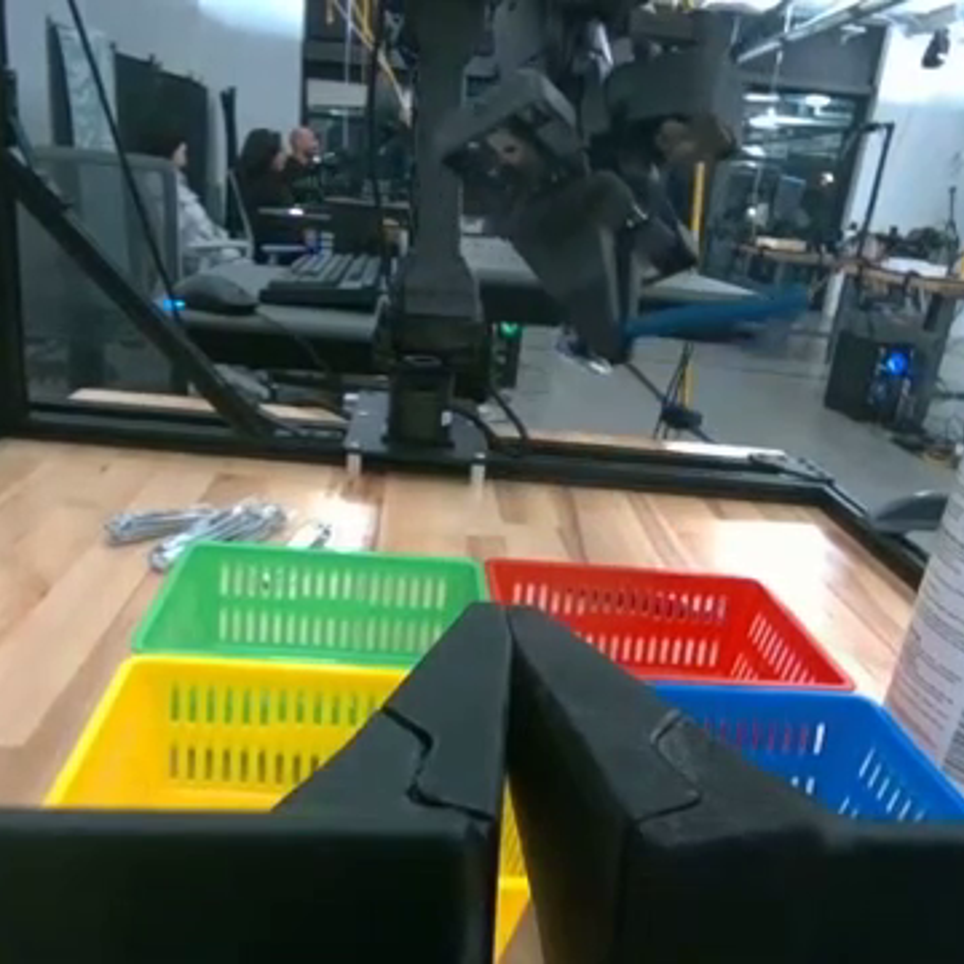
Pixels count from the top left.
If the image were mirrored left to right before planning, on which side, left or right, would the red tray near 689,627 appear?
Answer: Left
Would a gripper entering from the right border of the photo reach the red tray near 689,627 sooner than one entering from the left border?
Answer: Yes
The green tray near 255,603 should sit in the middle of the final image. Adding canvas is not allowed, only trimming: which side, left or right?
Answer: Right
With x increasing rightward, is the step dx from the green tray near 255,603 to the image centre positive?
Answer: Yes
